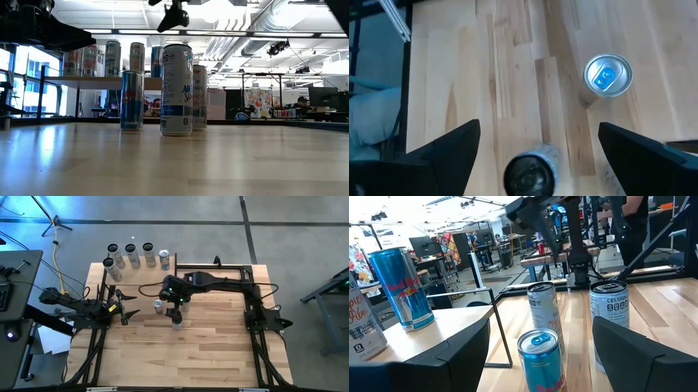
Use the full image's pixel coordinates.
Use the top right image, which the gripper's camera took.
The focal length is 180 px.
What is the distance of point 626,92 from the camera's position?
0.316 m

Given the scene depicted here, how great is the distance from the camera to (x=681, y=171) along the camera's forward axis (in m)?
0.060

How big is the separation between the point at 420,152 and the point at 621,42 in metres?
0.370

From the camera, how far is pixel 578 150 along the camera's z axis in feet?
1.043

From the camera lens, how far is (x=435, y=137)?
387 mm

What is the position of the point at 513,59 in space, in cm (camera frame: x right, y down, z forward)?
(-2.9, -8.4, 37.8)

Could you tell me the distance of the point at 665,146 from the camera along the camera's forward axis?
75 millimetres

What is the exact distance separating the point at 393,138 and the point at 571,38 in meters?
0.468

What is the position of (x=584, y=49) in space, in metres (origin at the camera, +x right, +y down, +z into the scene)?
(0.114, -0.096, 0.347)

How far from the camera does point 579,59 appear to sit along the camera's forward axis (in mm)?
346

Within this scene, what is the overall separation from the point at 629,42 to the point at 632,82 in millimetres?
77

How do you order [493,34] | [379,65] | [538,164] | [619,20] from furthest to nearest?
[379,65], [493,34], [619,20], [538,164]

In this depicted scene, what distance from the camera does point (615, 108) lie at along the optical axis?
1.036ft

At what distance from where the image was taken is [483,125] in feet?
1.205

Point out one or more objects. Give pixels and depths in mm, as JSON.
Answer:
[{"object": "blue can", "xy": [608, 75], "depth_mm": 199}, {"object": "white can", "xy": [530, 173], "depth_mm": 179}]

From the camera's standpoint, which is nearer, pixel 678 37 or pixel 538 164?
pixel 538 164

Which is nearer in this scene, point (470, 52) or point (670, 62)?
point (670, 62)

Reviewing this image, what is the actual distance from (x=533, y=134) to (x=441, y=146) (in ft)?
0.925
